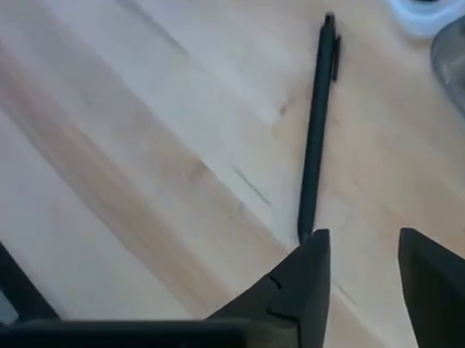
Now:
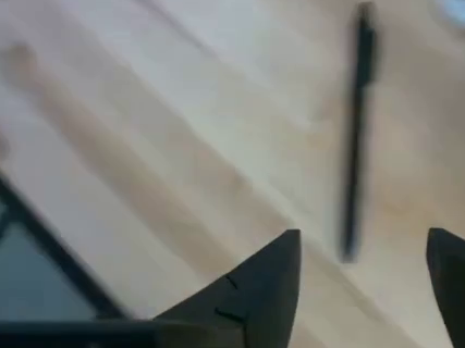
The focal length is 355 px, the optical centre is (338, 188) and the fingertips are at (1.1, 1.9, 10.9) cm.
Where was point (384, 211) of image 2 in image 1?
[341, 199]
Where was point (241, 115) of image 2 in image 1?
[208, 108]
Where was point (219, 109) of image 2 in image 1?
[187, 101]
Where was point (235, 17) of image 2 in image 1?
[211, 19]
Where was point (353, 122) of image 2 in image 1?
[311, 117]
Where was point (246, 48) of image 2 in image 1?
[218, 47]
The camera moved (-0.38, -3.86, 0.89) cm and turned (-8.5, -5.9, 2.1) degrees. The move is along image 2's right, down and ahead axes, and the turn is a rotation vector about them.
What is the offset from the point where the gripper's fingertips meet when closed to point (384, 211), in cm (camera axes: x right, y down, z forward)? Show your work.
Same point in image 1: (341, 199)
Lens distortion: small
Corrected for the turn = (341, 199) rotated by (8.5, 5.9, -2.1) degrees = (377, 145)
Disparity in y = 145 - 211 = -66 px
Pixels from centre = 145 - 188 = -43 px
Depth = (focal length * move down - pixels from centre * move ahead) / disparity = (355 * (-3.86) - (-43) * 0.89) / (-66) = (-1370.3 - (-38.27)) / (-66) = -1332.03 / (-66) = 20.2 cm
Right of the camera = (x - centre x) * depth / focal length = (384 - 338) * 20.2 / 355 = 2.6 cm
Down from the camera = (y - centre y) * depth / focal length = (211 - 188) * 20.2 / 355 = 1.3 cm
Offset = (right, down, depth) - fingertips = (2.6, 1.3, 20.2) - (1.1, 1.9, 10.9) = (1.5, -0.6, 9.3) cm
Between the fingers? no
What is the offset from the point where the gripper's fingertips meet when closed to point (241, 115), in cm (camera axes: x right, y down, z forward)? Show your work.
Same point in image 1: (208, 108)
Lens distortion: small
Corrected for the turn = (208, 108) rotated by (8.5, 5.9, -2.1) degrees = (240, 58)
Disparity in y = 58 - 115 = -57 px
Pixels from centre = 58 - 188 = -130 px
Depth = (focal length * move down - pixels from centre * move ahead) / disparity = (355 * (-3.86) - (-130) * 0.89) / (-57) = (-1370.3 - (-115.7)) / (-57) = -1254.6 / (-57) = 22.0 cm
Right of the camera = (x - centre x) * depth / focal length = (241 - 338) * 22.0 / 355 = -6.0 cm
Down from the camera = (y - centre y) * depth / focal length = (115 - 188) * 22.0 / 355 = -4.5 cm
Offset = (right, down, depth) - fingertips = (-6.0, -4.5, 22.0) - (1.1, 1.9, 10.9) = (-7.1, -6.4, 11.1) cm
Between the fingers? no
